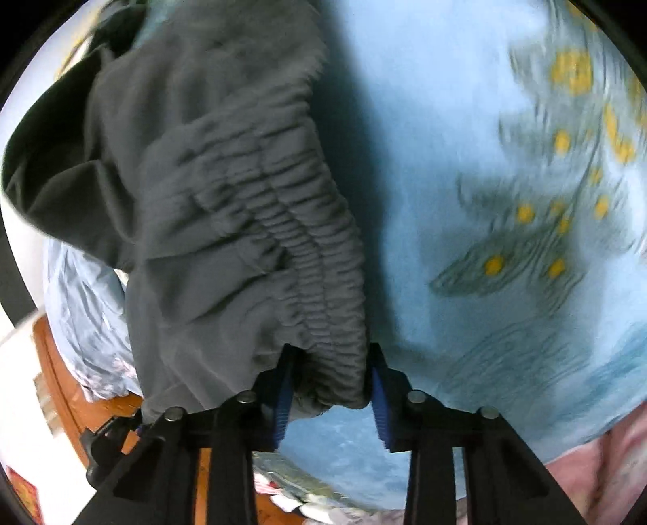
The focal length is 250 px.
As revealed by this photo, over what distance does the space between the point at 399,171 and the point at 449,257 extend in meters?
0.040

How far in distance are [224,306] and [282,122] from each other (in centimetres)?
10.5

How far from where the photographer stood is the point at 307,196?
0.085 meters

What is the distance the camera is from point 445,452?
1.92 inches

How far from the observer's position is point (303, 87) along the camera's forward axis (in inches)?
2.60

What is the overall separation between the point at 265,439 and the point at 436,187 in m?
0.106

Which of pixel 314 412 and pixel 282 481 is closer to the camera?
pixel 314 412

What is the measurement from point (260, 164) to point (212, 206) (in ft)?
0.117

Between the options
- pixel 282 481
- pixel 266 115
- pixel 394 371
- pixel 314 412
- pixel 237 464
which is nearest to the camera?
pixel 237 464

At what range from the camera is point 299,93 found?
0.067 meters

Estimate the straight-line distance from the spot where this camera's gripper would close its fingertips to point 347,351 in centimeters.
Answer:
2.8

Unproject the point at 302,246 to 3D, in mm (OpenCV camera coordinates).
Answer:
(-9, -15, 98)

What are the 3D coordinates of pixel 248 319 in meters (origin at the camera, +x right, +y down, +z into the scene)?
(-0.043, 0.019, 0.130)

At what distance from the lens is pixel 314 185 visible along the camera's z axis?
8.3 cm

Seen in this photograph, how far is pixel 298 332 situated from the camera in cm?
11.4

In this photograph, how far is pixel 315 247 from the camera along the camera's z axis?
96 mm

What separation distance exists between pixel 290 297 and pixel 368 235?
0.146 ft

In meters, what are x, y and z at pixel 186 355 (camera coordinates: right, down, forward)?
(-0.103, 0.053, 0.157)

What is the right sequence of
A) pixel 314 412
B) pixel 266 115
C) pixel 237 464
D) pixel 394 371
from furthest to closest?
pixel 314 412, pixel 394 371, pixel 266 115, pixel 237 464

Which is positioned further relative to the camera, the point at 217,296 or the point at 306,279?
the point at 217,296

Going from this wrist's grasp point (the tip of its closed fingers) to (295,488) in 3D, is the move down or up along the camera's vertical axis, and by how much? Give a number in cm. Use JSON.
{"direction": "down", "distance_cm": 46.6}

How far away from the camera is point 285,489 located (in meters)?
0.537

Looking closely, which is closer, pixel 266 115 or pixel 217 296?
pixel 266 115

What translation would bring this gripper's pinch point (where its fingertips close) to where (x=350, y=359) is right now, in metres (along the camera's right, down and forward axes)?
(0.010, -0.004, -0.025)

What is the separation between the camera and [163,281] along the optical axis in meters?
0.142

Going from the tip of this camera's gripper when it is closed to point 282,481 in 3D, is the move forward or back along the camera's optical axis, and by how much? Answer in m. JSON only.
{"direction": "forward", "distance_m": 0.331}

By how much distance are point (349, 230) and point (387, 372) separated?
2.29 inches
